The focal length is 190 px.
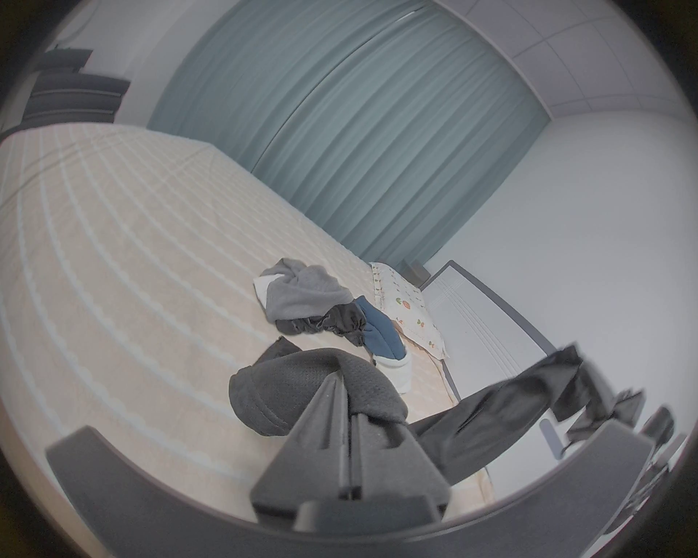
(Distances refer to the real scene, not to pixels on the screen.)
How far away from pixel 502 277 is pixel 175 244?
4.448 feet

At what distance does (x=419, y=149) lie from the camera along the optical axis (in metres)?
1.27

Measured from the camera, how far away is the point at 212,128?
116.6 centimetres

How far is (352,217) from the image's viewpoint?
4.997 ft

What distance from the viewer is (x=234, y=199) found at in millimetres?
669

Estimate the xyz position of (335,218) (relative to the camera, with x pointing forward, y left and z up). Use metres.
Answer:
(1.528, 0.101, 0.505)

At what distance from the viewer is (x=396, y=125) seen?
1.20 meters

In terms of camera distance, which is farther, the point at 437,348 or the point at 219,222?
the point at 437,348

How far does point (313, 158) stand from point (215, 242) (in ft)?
4.09

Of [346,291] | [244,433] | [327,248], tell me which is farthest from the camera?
[327,248]

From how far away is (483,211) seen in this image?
1.35 metres

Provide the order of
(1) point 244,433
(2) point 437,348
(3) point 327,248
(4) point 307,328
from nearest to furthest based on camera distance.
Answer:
1. (1) point 244,433
2. (4) point 307,328
3. (2) point 437,348
4. (3) point 327,248

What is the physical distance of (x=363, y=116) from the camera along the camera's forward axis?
3.861 ft

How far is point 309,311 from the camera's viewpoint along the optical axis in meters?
0.40

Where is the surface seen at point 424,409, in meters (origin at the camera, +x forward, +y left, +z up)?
(0.496, -0.242, -0.411)

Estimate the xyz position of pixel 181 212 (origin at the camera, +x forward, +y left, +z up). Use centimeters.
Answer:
(39.2, 45.2, 18.1)

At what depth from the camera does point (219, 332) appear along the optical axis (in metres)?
0.28

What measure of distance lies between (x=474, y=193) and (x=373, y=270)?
1.19 m

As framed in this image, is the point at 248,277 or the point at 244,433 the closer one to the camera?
the point at 244,433

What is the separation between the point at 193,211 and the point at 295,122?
4.245 feet

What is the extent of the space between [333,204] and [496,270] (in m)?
1.26

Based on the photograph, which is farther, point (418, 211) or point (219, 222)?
point (418, 211)

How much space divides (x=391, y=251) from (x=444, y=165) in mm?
878
